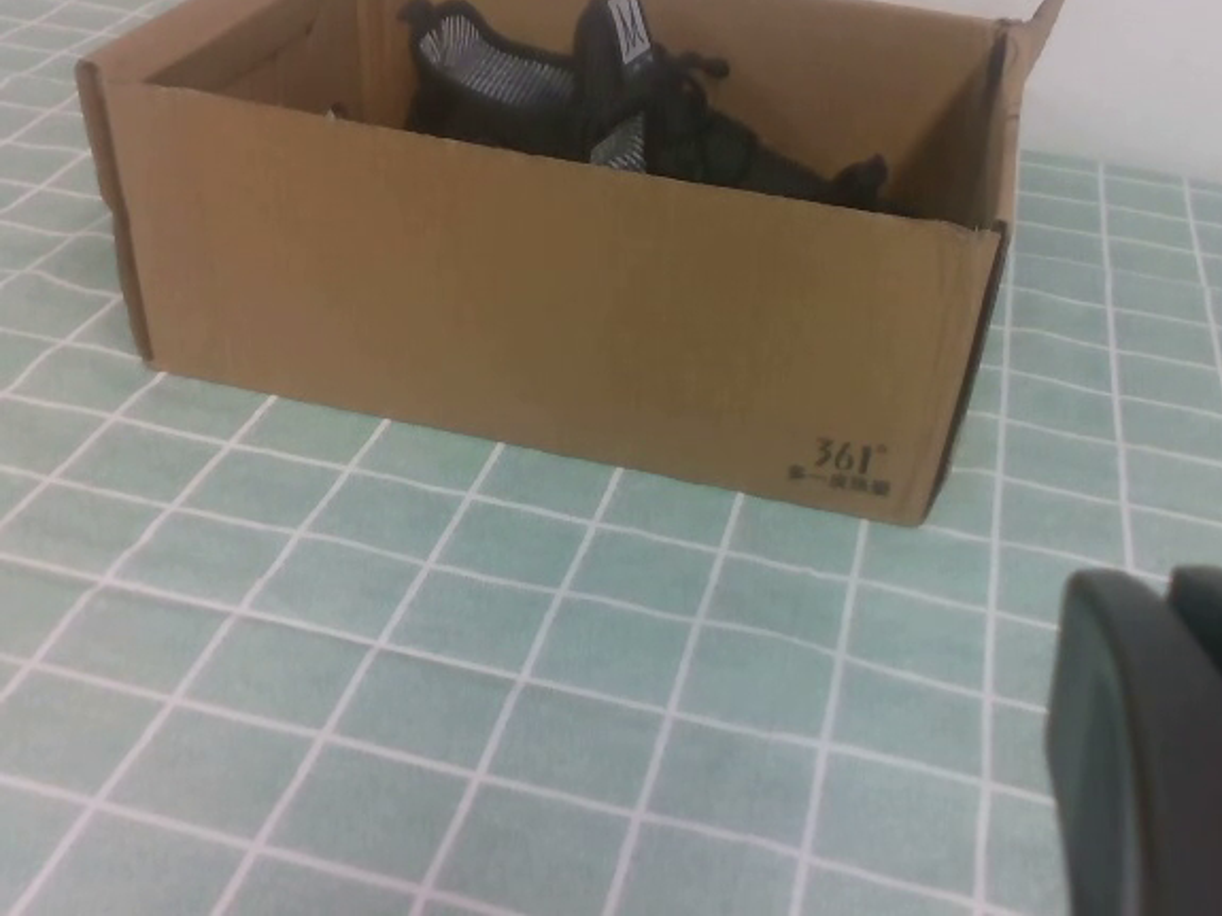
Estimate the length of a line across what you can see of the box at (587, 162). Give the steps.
Real span ≈ 31.7 cm
Opposite edges: (87, 59), (1003, 249)
Apparent span = sqrt((1003 - 87)^2 + (249 - 59)^2) = 935 px
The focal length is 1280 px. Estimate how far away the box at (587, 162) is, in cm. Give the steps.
Distance = focal length * real span / apparent span = 1280 * 31.7 / 935 = 43.4 cm
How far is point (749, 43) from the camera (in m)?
0.59
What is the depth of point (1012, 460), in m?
0.51
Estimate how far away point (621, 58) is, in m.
0.56
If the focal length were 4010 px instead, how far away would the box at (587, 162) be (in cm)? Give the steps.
Distance = focal length * real span / apparent span = 4010 * 31.7 / 935 = 136.0 cm
